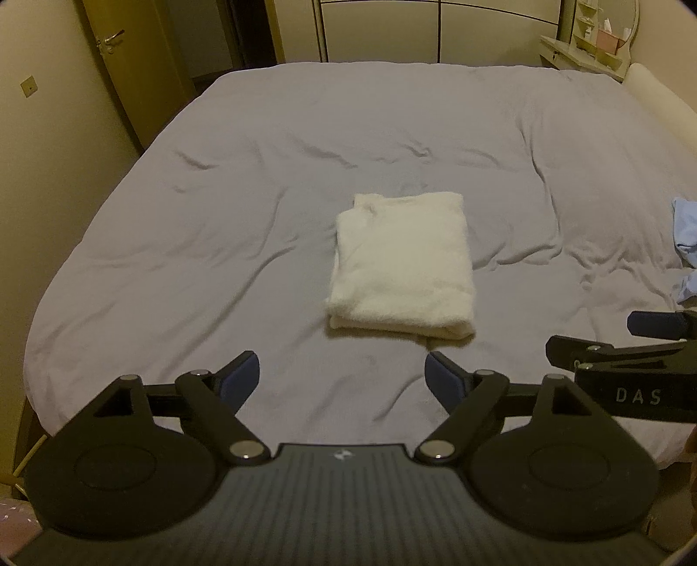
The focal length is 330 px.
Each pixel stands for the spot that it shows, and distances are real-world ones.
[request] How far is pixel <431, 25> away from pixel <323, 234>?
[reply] 188.5 centimetres
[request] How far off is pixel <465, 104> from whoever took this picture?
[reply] 82.5 centimetres
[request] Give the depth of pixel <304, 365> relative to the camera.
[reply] 44.5 centimetres
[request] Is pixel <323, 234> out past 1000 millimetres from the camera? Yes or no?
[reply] No
